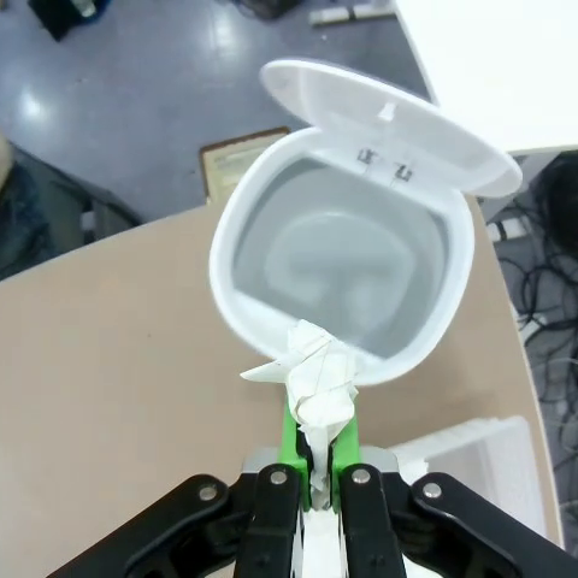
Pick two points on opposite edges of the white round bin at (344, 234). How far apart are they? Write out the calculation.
True span ~ 12.9 cm
Opposite edges: (235, 191), (470, 263)
Span in the image = sqrt((470 - 235)**2 + (263 - 191)**2) = 246 px
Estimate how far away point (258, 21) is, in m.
1.394
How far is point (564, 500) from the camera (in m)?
1.143
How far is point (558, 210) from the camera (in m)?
1.210
